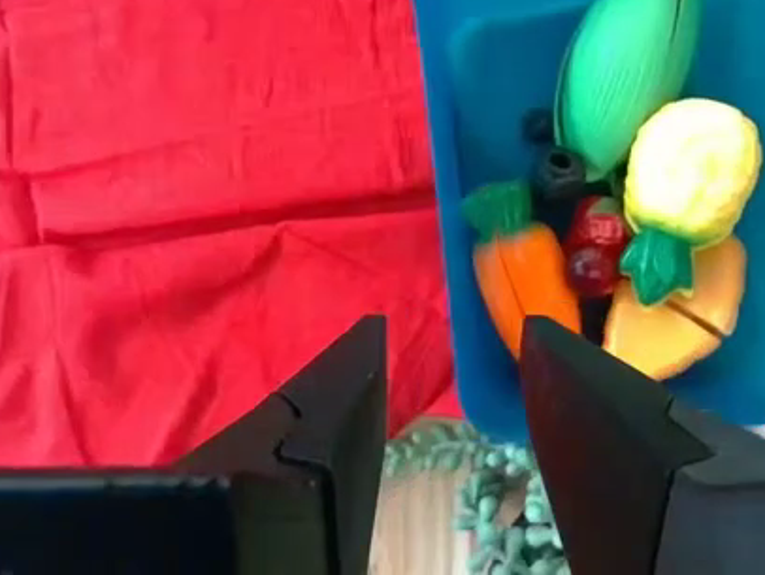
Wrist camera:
The gripper tips — how far from the red cloth at (x=162, y=200)?
A) 41 centimeters
B) 24 centimeters
C) 14 centimeters
B

What's the horizontal offset of the carrot at (x=528, y=279) from the tool tip in this view?
A) left by 4 centimeters
B) right by 4 centimeters
B

Where does the teal-blue tupperware at (x=453, y=29) lie vertically with respect to the gripper's line of approach, according to the wrist camera?
A) down by 5 centimeters
B) up by 5 centimeters
B

If the hand keeps moving straight where it points, how far until the fingertips are level with the teal-blue tupperware at (x=453, y=29)?
A) 20 centimeters
B) 11 centimeters
A

Along the gripper's pointing direction, would the carrot at (x=528, y=279) lie beyond a 20 centimeters advance?
A) Yes
B) No
B

